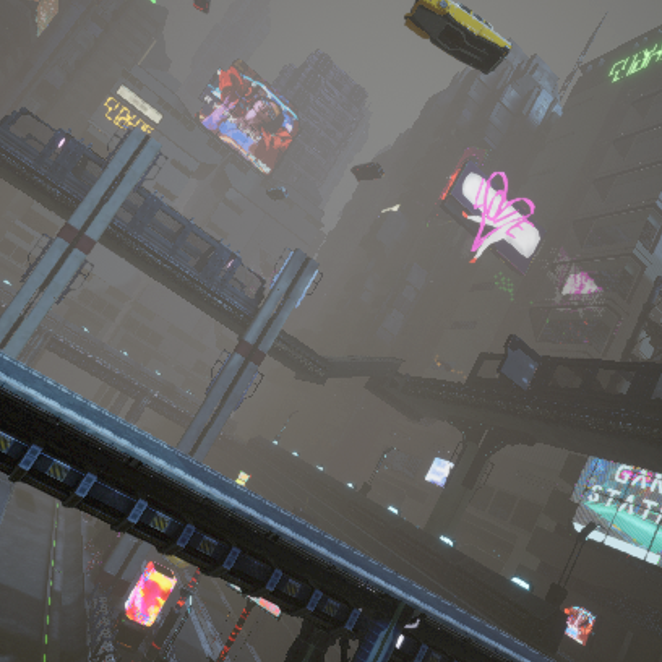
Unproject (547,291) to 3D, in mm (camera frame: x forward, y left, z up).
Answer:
(61062, -23207, 4353)

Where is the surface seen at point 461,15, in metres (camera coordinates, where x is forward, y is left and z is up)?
(21.88, -5.05, 12.70)

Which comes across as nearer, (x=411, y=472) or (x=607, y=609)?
(x=607, y=609)

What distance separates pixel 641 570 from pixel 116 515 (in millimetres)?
35291

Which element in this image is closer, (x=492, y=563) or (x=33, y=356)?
(x=492, y=563)

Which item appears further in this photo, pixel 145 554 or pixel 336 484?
pixel 336 484

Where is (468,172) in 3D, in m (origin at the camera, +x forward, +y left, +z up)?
(61.55, -14.94, 17.89)

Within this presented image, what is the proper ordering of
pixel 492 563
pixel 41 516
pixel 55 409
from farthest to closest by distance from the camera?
pixel 492 563 > pixel 41 516 > pixel 55 409

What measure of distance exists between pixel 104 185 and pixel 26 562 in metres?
25.5

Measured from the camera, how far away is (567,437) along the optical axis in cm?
3352

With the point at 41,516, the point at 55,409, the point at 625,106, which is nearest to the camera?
the point at 55,409

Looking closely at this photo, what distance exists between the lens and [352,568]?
13.6 meters

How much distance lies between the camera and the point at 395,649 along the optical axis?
15.1 metres

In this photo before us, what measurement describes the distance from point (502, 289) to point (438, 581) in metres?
43.7

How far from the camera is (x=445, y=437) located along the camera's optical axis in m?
59.0

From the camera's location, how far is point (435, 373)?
6773 cm

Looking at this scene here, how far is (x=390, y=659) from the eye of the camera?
51.3 ft

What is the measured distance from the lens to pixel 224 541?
42.5ft

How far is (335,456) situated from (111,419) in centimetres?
6243

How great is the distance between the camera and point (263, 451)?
191 feet

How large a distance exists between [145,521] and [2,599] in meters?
23.0

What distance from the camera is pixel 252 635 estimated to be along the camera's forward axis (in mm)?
39520

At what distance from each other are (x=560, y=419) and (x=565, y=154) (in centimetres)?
5308
